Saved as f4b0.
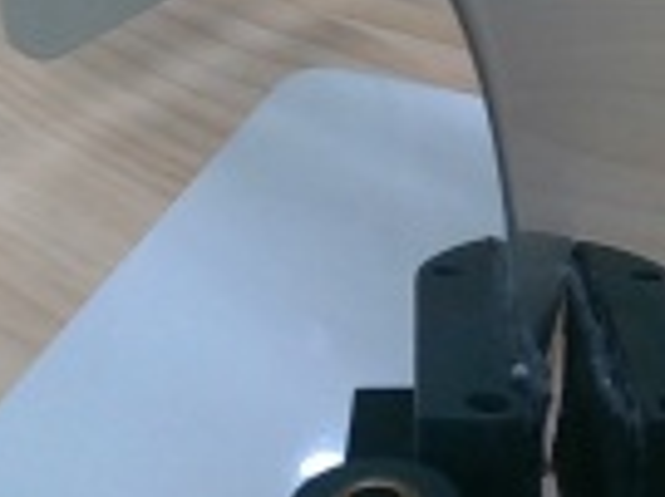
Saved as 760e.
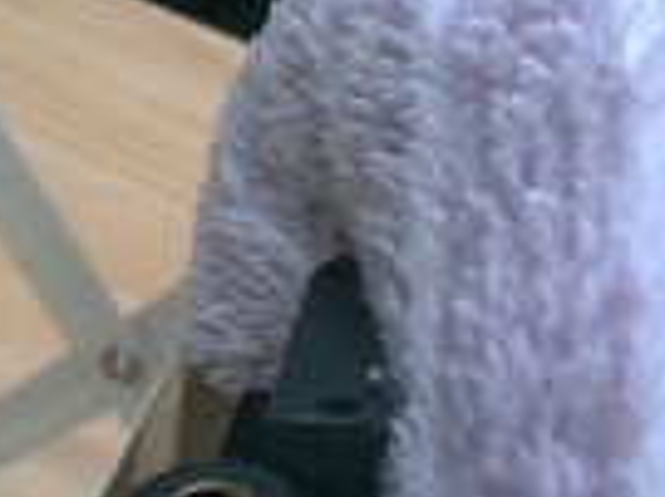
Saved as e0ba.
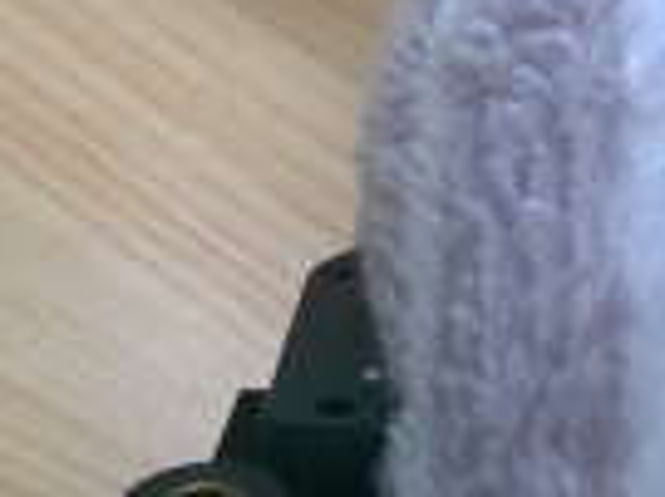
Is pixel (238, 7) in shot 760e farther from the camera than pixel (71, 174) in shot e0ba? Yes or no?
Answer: yes
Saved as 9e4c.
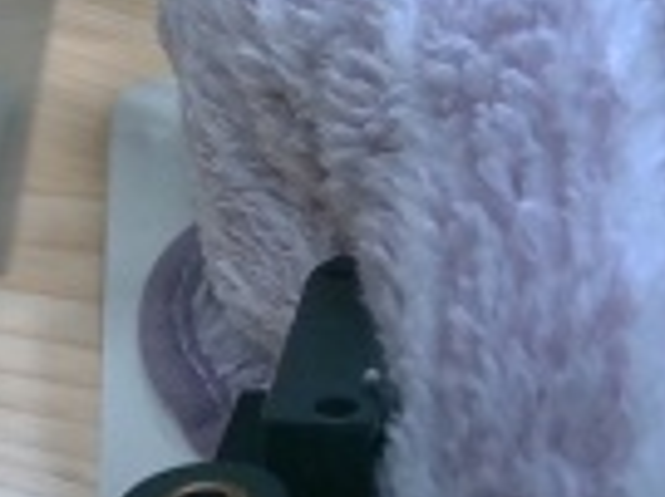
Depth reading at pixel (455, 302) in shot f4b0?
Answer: ~9.6 cm
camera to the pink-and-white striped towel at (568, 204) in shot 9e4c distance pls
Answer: ~7.6 cm
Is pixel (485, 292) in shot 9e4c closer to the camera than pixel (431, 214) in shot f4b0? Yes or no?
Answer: yes
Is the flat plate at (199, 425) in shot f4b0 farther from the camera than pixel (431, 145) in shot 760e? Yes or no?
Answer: yes
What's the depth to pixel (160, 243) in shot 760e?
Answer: ~38.5 cm
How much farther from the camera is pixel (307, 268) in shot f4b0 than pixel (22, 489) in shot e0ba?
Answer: 4.5 cm
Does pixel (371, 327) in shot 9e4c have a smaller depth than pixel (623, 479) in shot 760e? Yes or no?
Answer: no
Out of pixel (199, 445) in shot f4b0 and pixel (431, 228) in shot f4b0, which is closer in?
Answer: pixel (199, 445) in shot f4b0
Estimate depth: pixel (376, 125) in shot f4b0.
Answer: ~21.2 cm
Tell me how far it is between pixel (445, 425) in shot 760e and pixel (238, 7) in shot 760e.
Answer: ~171.5 cm
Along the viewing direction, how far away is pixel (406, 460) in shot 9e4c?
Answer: ~7.5 cm
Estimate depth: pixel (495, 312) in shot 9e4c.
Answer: ~7.5 cm
